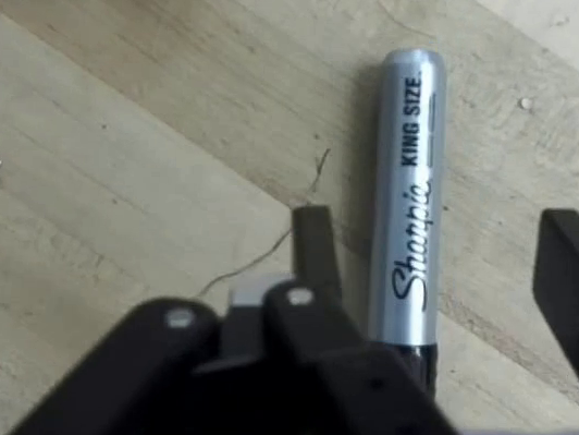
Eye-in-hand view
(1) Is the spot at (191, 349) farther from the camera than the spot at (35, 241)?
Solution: no
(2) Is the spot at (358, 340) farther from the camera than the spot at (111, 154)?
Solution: no
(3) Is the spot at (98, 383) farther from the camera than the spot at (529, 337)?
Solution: no
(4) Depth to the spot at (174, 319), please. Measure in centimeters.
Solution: 11.7
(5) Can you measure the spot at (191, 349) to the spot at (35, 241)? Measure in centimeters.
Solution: 15.7
